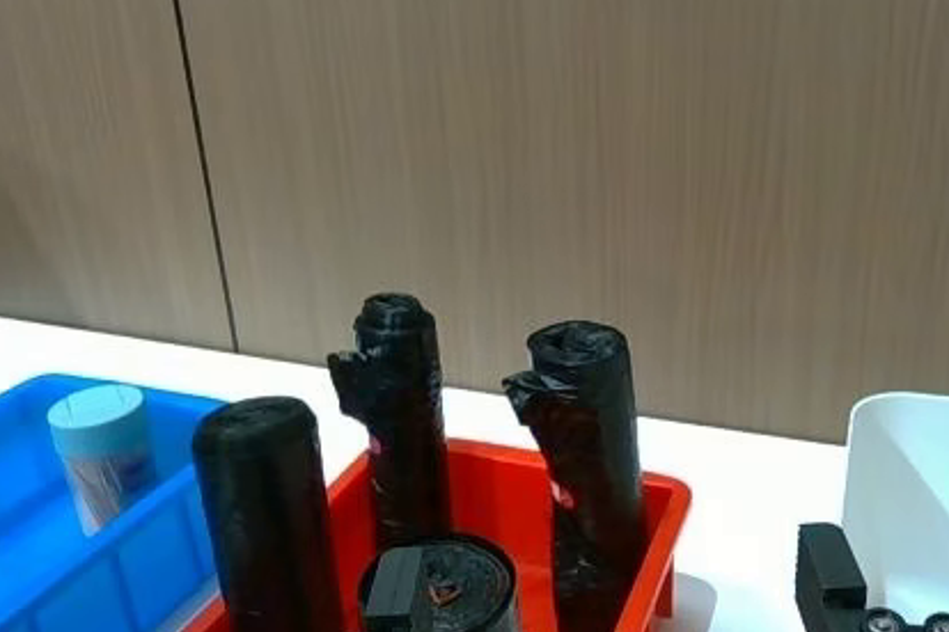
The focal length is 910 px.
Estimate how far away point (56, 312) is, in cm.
81.0
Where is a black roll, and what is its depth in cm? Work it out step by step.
Pixel: (257, 449)
Opposite edges: (221, 590), (335, 574)
Size in the image = √((335 − 221)² + (590 − 574)²) = 115 px
Real size ≈ 4.2 cm
Distance from the camera = focal length × real size ÷ size in the image = 910 × 4.2 ÷ 115 = 33.2 cm
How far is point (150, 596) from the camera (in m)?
0.45
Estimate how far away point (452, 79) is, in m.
0.62
